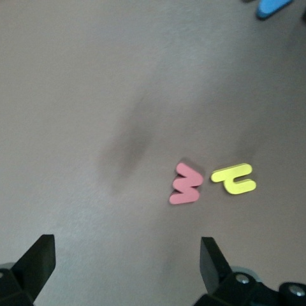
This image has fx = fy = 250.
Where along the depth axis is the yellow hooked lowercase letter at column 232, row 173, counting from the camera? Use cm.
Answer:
20.9 cm
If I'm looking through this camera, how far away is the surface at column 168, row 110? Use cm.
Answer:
21.3 cm
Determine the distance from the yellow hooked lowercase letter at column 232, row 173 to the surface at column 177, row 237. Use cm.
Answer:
7.6 cm
